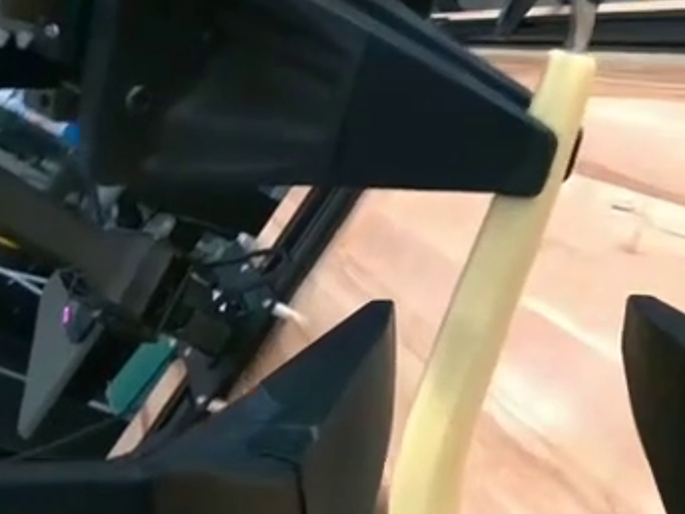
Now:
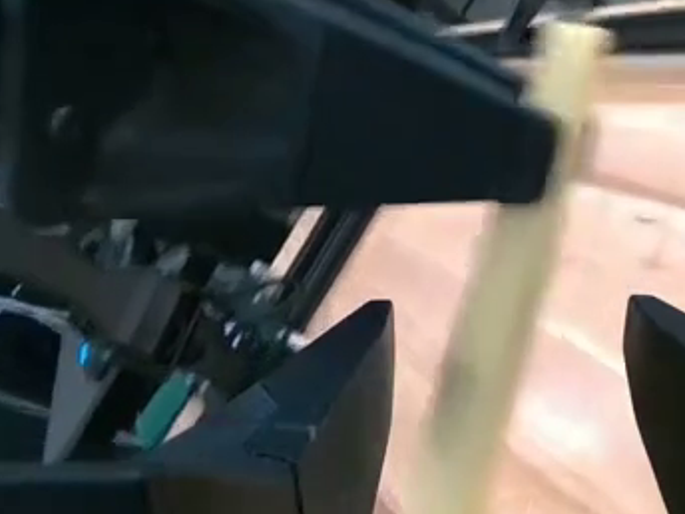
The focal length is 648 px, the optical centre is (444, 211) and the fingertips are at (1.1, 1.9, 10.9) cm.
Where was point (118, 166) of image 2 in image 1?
[176, 140]
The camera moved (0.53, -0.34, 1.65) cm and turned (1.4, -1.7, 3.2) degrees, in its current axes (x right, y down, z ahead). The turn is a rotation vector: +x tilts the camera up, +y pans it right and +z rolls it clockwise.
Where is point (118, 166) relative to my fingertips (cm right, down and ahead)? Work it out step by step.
Match in image 1: (176, 140)
Lens distortion: small
With the camera's turn undone = (176, 140) rotated by (-1.4, 1.7, -3.2) degrees = (196, 171)
Disparity in x = 196 - 118 = 78 px
Pixels from centre = 196 - 444 = -248 px
Depth = (focal length * move right - pixels from centre * move ahead) / disparity = (648 * 0.53 - (-248) * 1.65) / 78 = (343.44 - (-409.2)) / 78 = 752.64 / 78 = 9.6 cm
Right of the camera = (x - centre x) * depth / focal length = (118 - 444) * 9.6 / 648 = -4.8 cm
Down from the camera = (y - centre y) * depth / focal length = (166 - 211) * 9.6 / 648 = -0.7 cm
Offset = (right, down, depth) - fingertips = (-4.8, -0.7, 9.6) - (1.1, 1.9, 10.9) = (-5.9, -2.6, -1.3) cm
Between the fingers? no
